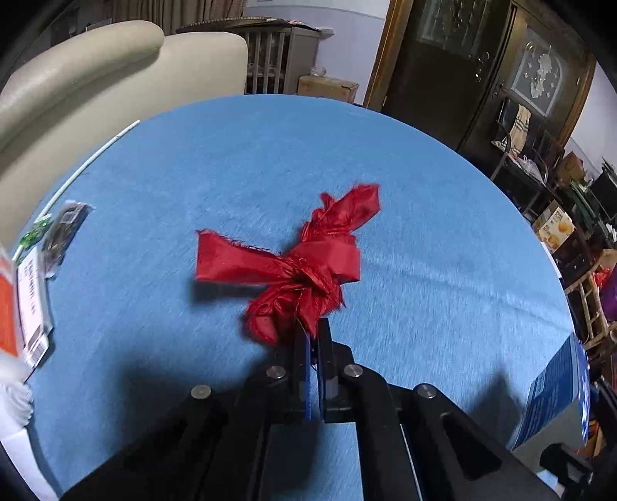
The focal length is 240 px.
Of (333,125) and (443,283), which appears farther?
(333,125)

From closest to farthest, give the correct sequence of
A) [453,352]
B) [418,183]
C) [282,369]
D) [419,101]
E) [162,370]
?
[282,369], [162,370], [453,352], [418,183], [419,101]

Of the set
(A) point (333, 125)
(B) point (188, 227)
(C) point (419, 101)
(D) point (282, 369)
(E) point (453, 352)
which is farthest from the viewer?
(C) point (419, 101)

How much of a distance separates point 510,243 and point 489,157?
244.8 cm

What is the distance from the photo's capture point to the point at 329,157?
0.271 meters

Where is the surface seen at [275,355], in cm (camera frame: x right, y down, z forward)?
(-1.9, 5.4, 13.3)

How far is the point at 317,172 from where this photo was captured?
0.810 ft

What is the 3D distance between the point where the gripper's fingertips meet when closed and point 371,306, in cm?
5.5

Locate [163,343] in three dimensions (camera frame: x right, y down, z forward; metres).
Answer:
(-0.091, 0.050, 0.125)

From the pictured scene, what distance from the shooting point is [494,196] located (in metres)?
0.317

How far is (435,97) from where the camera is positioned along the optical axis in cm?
133.3

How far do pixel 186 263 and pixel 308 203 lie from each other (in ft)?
0.392

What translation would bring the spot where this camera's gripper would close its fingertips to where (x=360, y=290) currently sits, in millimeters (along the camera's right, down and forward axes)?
(39, -17, 37)

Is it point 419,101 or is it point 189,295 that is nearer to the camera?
point 189,295

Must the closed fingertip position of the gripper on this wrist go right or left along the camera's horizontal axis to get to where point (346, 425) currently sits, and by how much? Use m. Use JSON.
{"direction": "right", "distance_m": 0.023}

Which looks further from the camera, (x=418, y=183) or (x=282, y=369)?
(x=418, y=183)

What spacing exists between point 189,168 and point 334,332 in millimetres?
229

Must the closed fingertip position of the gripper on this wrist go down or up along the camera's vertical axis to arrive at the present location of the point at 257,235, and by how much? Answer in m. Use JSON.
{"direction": "up", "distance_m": 0.058}

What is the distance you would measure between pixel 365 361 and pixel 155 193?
243 millimetres

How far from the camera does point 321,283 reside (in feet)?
0.394

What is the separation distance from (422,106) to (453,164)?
176.6cm

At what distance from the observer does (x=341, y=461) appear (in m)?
0.100

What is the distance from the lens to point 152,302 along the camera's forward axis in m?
0.138

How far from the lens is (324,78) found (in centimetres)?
158.9

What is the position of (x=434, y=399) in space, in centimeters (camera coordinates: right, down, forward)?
(4.3, 4.6, 6.3)

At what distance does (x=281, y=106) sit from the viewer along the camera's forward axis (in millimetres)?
373

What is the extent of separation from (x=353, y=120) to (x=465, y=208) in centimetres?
25.6
